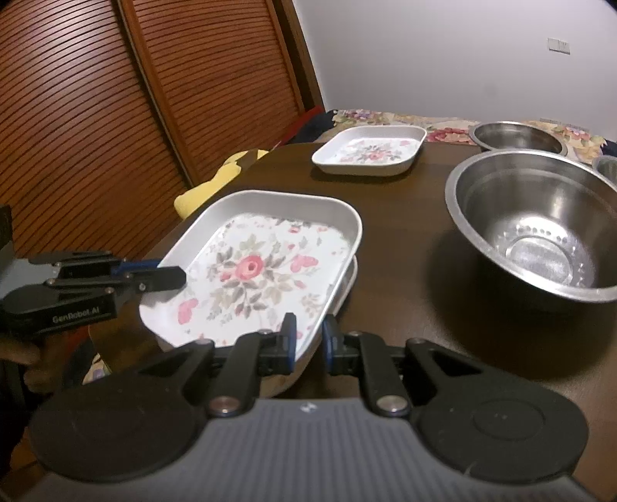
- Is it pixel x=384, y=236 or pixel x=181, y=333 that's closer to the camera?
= pixel x=181, y=333
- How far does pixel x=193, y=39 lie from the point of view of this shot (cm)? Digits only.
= 72.5
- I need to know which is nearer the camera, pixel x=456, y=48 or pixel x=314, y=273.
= pixel x=314, y=273
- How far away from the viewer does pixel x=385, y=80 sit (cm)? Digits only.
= 180.7
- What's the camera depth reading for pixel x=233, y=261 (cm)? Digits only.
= 19.8
